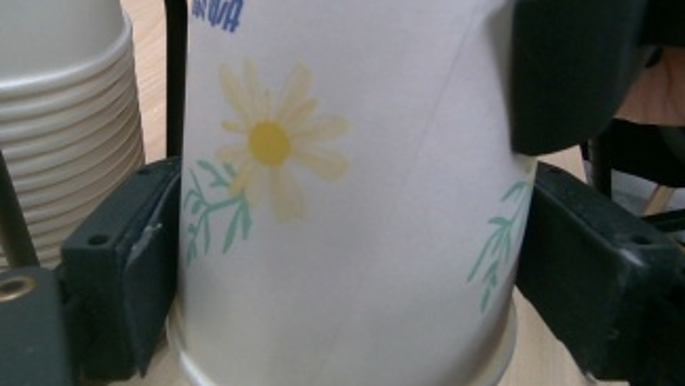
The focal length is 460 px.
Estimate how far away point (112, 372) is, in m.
0.066
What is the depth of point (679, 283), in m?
0.056
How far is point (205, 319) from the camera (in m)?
0.067
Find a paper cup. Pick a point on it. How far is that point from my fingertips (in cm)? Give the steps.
Where the fingertips would meet: pixel (336, 186), depth ≈ 11.4 cm
Paper cup: pixel (357, 182), depth ≈ 5.2 cm
Ahead = object depth − fingertip depth = 5.2 − 11.4 = -6.2 cm
Right of the fingertips ≈ -0.3 cm
Down from the fingertips ≈ -0.5 cm
Straight-line distance = √(ahead² + right² + down²) = √((-6.2)² + (-0.3)² + (-0.5)²) = 6.2 cm
